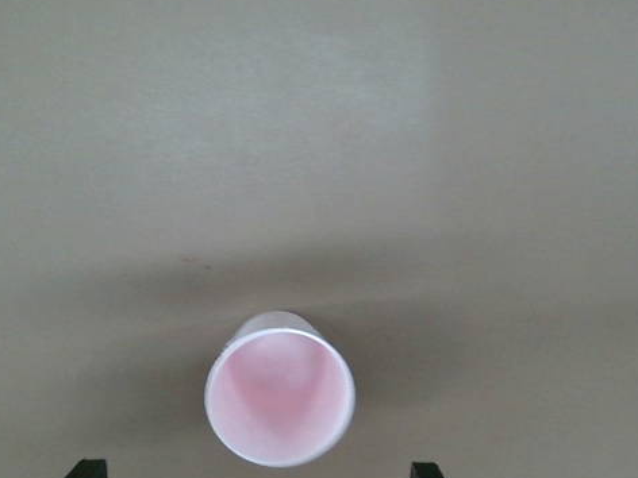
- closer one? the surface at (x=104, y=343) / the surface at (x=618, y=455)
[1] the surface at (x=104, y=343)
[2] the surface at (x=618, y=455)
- [1]
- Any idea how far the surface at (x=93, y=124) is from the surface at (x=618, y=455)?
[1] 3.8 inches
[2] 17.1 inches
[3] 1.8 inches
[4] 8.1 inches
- [2]
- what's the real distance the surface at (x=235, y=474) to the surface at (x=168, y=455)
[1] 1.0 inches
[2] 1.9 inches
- [2]
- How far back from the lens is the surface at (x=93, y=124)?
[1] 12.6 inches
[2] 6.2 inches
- [1]
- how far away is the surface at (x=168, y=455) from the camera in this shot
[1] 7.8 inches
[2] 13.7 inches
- [2]
